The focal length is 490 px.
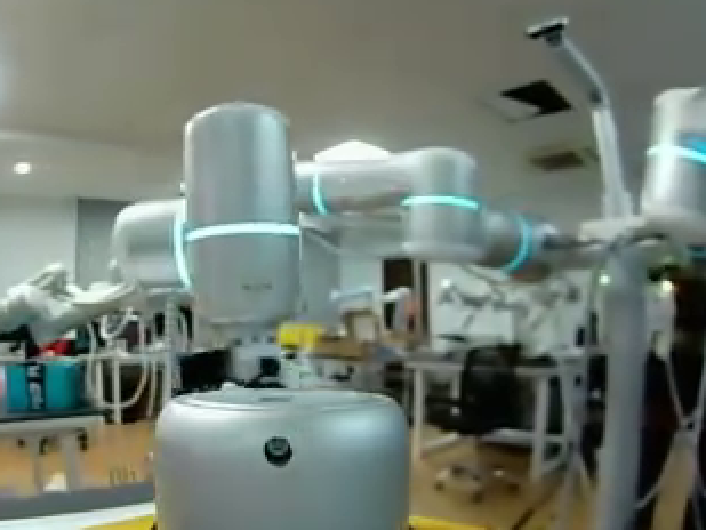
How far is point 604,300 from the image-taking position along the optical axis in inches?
38.79

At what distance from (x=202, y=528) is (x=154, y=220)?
0.472 meters

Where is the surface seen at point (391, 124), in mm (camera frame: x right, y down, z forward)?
(330, -1137, 3806)

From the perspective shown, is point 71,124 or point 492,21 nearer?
point 492,21

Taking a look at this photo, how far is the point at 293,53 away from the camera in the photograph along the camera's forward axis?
2.728m

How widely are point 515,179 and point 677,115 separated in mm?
4871

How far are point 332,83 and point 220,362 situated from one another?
3023mm

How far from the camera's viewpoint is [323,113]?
355.0cm

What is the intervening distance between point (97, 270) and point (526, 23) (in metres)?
4.534

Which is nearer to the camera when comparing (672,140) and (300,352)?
(672,140)

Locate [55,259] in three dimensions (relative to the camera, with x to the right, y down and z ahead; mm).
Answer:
(-3039, -121, 4330)

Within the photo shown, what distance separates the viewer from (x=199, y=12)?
7.278 ft

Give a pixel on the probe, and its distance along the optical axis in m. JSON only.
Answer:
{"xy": [282, 526], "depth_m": 0.068}

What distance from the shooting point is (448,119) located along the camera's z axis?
367.3cm

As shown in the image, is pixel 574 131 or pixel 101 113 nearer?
pixel 101 113

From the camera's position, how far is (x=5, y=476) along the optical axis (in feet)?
7.123

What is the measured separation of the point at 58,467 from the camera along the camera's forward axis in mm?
2600

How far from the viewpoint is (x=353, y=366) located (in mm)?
4469
